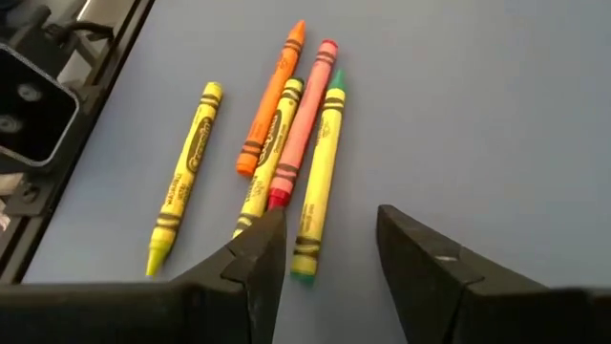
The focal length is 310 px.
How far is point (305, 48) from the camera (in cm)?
16.0
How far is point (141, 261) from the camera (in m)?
0.13
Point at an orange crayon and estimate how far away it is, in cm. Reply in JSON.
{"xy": [291, 51], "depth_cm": 15.1}
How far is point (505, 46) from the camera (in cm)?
13.2
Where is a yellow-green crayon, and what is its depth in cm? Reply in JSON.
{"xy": [304, 264], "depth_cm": 10.4}
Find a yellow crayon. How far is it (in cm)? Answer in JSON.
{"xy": [189, 161], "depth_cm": 13.5}
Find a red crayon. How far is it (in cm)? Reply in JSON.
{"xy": [287, 168], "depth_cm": 12.1}
